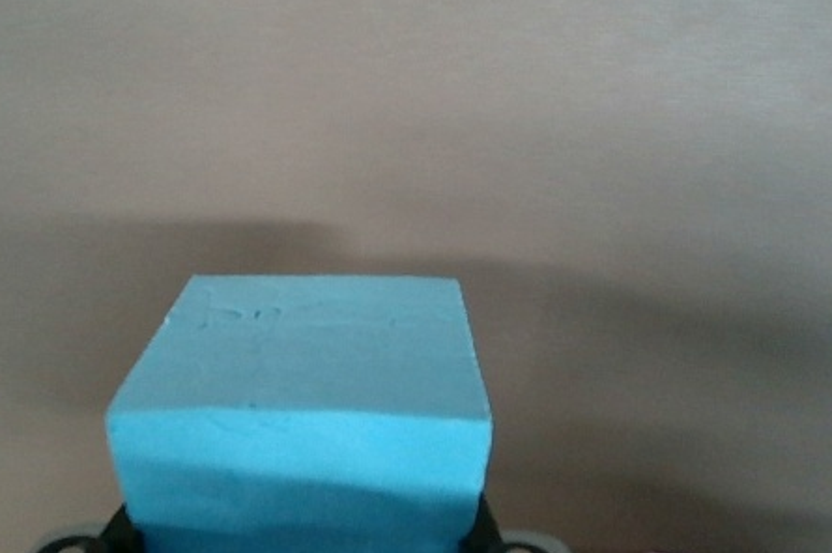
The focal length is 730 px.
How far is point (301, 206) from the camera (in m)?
0.225
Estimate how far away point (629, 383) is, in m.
0.247
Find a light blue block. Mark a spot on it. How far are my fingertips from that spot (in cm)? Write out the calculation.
Where the fingertips would meet: at (313, 513), depth ≈ 16.4 cm
Light blue block: at (301, 417), depth ≈ 11.3 cm
Ahead = object depth − fingertip depth = 11.3 − 16.4 = -5.1 cm
Right of the fingertips ≈ 0.1 cm
Down from the fingertips ≈ -3.5 cm
Total distance = √(ahead² + right² + down²) = √((-5.1)² + 0.1² + (-3.5)²) = 6.2 cm
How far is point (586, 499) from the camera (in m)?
0.260
